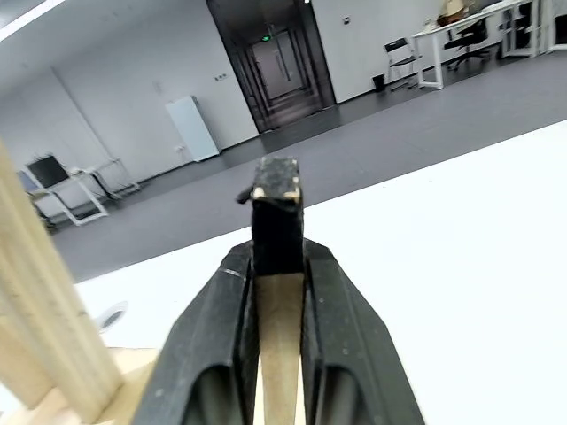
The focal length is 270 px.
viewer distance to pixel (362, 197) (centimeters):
39
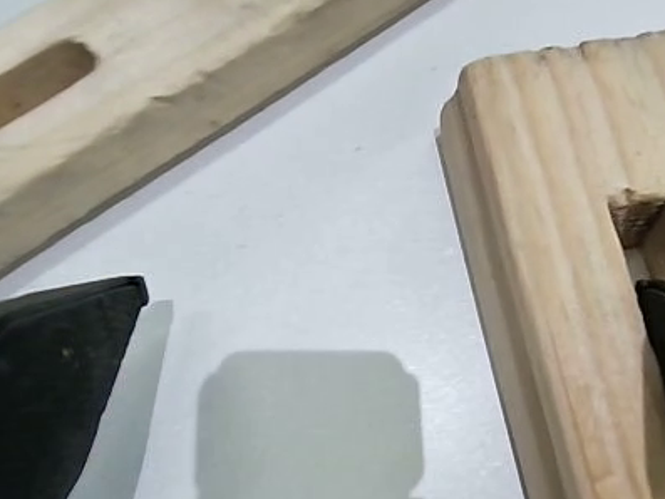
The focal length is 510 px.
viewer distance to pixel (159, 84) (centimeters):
11
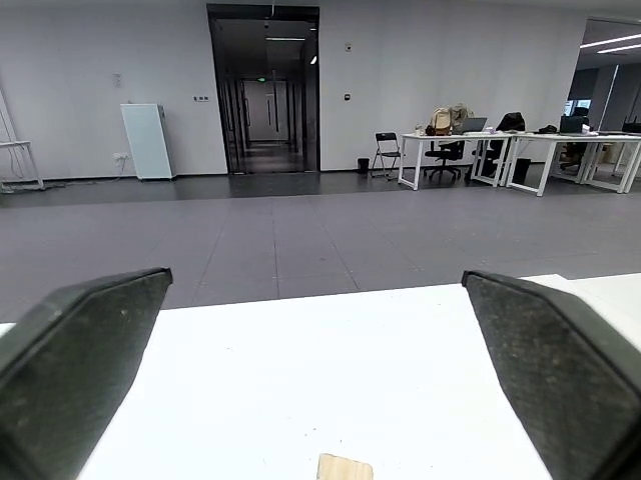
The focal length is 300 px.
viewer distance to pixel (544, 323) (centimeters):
6
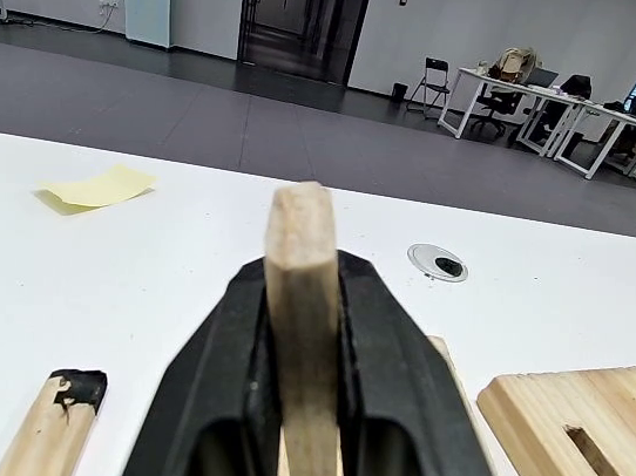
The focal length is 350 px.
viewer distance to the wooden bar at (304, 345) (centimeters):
7
